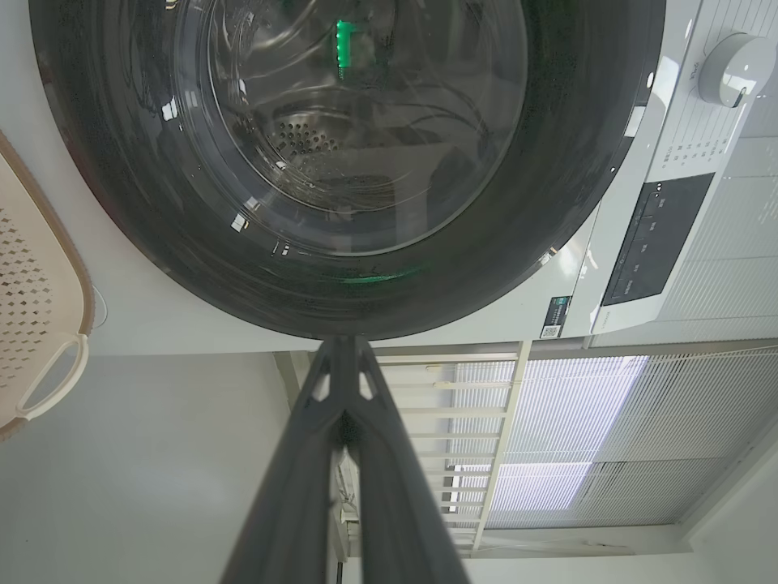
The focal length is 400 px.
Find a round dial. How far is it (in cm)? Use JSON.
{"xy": [733, 70], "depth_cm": 31.0}
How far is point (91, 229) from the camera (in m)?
0.429
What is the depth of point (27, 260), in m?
0.435
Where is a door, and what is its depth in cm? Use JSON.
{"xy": [555, 162], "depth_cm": 33.7}
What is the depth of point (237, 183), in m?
0.410
